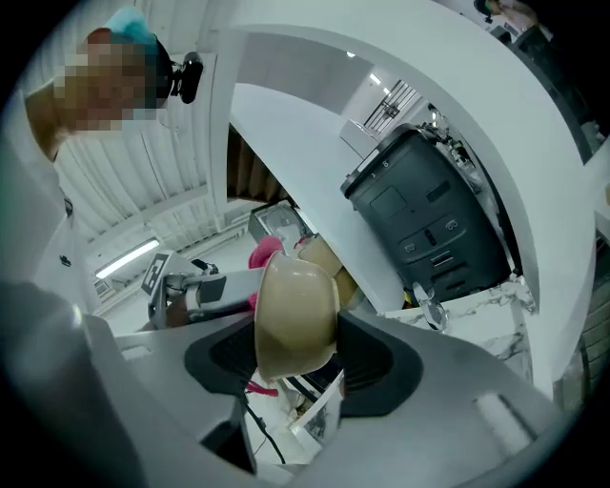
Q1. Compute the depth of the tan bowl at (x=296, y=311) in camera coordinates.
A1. 7.8 centimeters.

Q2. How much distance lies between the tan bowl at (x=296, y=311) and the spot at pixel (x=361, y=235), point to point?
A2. It comes to 99.4 centimeters.

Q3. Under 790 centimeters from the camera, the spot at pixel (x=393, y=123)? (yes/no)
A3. Yes.

